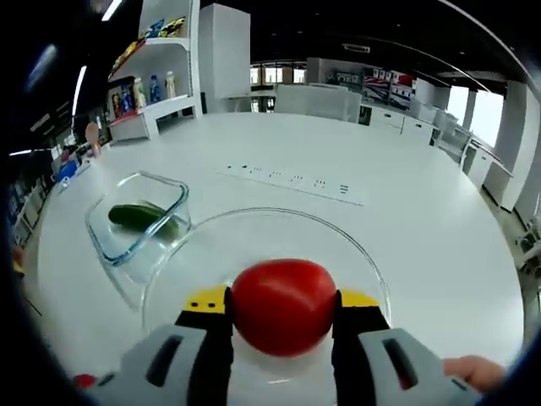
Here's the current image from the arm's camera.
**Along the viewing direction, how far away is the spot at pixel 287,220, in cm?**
Around 23.8 cm.

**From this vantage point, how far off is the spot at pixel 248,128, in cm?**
Around 59.1 cm.

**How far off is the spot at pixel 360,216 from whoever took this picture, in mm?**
Around 243 mm.

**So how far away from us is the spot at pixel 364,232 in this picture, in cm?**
Around 21.8 cm.

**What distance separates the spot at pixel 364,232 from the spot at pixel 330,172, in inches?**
Around 6.2 in.

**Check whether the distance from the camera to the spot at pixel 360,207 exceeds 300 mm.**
No.

